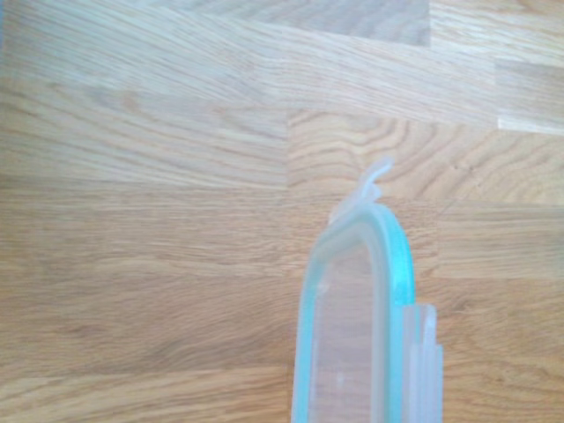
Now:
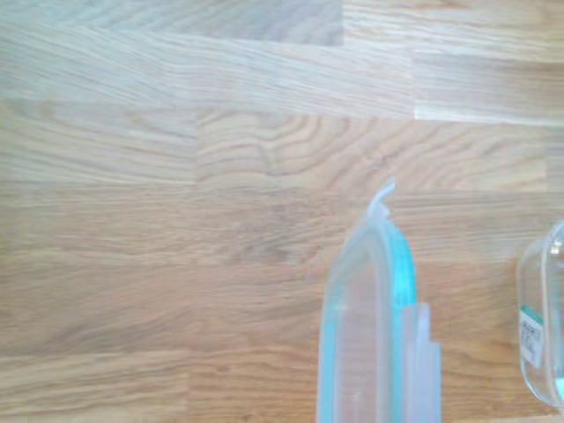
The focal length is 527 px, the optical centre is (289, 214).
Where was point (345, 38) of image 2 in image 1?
[432, 38]
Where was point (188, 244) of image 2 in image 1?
[281, 254]
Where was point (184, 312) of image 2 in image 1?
[279, 327]
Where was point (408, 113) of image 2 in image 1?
[492, 121]
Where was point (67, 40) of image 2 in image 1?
[152, 23]
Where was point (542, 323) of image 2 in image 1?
out of view
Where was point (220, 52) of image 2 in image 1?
[311, 47]
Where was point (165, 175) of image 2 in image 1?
[257, 179]
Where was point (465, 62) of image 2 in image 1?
[543, 71]
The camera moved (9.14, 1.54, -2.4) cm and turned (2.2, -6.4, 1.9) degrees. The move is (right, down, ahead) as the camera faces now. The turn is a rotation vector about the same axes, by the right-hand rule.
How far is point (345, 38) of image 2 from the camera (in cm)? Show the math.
Match in image 1: (432, 38)
Lens distortion: small
Without the rotation = (432, 38) rotated by (-2.2, 6.4, -1.9) degrees = (489, 48)
Disparity in x = 489 - 345 = 144 px
Pixels from centre = 489 - 289 = 200 px
Depth = (focal length * move right - pixels from centre * move ahead) / disparity = (527 * 9.14 - 200 * (-2.4)) / 144 = (4816.78 - (-480)) / 144 = 5296.78 / 144 = 36.8 cm
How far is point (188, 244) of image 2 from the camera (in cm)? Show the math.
Match in image 1: (281, 254)
Lens distortion: small
Without the rotation = (281, 254) rotated by (-2.2, 6.4, -1.9) degrees = (342, 274)
Disparity in x = 342 - 188 = 154 px
Pixels from centre = 342 - 289 = 53 px
Depth = (focal length * move right - pixels from centre * move ahead) / disparity = (527 * 9.14 - 53 * (-2.4)) / 154 = (4816.78 - (-127.2)) / 154 = 4943.98 / 154 = 32.1 cm
